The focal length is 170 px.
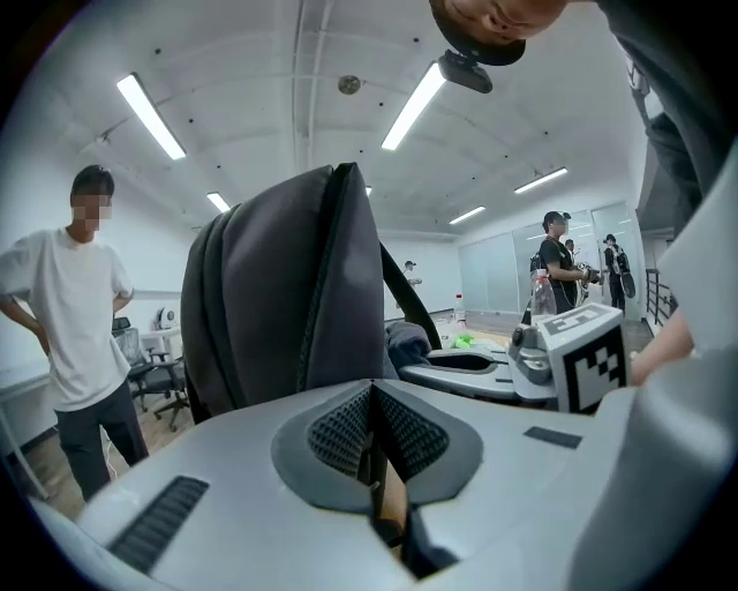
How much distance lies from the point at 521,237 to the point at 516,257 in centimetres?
60.1

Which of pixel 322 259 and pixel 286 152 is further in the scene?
pixel 286 152

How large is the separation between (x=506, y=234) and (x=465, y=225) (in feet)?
5.010

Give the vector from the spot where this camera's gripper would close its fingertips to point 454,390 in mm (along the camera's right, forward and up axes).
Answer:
(55, 2, -18)

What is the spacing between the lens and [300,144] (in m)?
2.157

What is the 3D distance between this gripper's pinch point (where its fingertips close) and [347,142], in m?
3.543

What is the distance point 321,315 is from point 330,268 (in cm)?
3.0

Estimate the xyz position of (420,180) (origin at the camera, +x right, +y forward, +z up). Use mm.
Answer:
(1229, 3707, 2779)

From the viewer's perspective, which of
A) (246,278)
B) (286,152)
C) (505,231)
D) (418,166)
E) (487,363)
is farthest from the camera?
(505,231)

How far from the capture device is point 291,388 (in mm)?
91

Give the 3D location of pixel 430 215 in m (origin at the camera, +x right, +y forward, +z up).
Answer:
(1.974, 5.191, 2.583)

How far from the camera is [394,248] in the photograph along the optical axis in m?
5.235

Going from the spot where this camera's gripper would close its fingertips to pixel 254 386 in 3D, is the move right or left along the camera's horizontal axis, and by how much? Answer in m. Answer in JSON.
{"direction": "left", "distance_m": 0.078}

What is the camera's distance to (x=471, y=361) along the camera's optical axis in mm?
156

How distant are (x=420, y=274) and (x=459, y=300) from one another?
4.664 m

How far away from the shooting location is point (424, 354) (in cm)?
16.9

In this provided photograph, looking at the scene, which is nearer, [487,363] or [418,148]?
[487,363]

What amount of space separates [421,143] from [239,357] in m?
3.879

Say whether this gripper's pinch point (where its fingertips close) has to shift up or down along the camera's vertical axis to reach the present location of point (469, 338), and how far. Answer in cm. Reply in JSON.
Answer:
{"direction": "down", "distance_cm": 14.6}

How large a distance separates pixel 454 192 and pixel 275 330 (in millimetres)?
5605

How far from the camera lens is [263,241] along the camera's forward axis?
0.089m

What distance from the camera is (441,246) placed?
5.594 metres

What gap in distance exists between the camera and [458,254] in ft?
18.796

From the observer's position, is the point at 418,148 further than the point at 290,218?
Yes

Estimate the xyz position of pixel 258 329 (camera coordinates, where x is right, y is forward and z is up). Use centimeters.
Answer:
(-6.2, 8.8, -2.0)

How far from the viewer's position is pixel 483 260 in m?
4.904

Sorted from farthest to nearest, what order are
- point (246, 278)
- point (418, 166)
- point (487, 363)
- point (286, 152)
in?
point (418, 166), point (286, 152), point (487, 363), point (246, 278)
